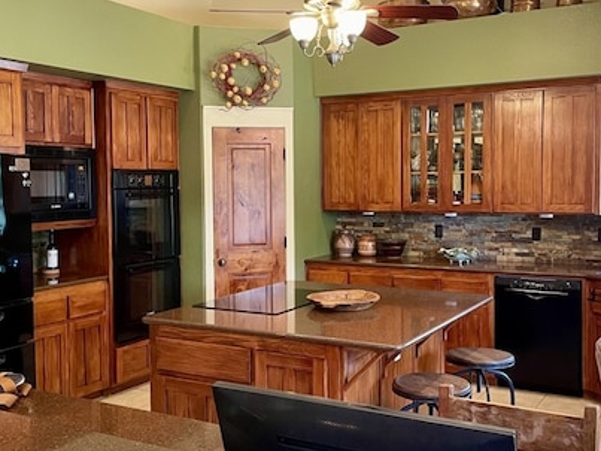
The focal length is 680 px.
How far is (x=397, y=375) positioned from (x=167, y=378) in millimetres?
1189

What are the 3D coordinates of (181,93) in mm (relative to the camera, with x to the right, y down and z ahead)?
(-969, -1072, 5451)

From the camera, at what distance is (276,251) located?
5.72 meters

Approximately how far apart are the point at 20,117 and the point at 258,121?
201cm

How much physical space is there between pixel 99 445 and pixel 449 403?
90 centimetres

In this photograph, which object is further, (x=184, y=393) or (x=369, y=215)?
(x=369, y=215)

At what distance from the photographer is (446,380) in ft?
10.7

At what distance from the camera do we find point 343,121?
19.3 feet

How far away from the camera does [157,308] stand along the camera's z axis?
539cm

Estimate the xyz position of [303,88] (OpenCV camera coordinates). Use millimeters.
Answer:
(24, -1175, 5796)

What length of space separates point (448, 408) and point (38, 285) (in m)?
3.50

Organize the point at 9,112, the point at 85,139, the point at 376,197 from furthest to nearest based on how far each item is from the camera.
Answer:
the point at 376,197 > the point at 85,139 > the point at 9,112

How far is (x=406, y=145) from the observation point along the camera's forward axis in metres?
5.65

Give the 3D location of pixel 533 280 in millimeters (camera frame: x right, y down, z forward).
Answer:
(1681, 392, 4926)

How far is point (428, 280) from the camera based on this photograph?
17.5 feet

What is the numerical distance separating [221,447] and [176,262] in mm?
3988

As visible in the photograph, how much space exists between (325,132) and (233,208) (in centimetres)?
113

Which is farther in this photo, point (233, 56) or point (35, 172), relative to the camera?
point (233, 56)

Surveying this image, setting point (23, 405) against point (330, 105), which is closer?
point (23, 405)

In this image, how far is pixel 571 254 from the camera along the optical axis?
542 centimetres

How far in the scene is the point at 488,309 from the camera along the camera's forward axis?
16.7ft

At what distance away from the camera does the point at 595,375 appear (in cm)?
474

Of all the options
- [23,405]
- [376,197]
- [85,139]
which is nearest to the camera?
[23,405]
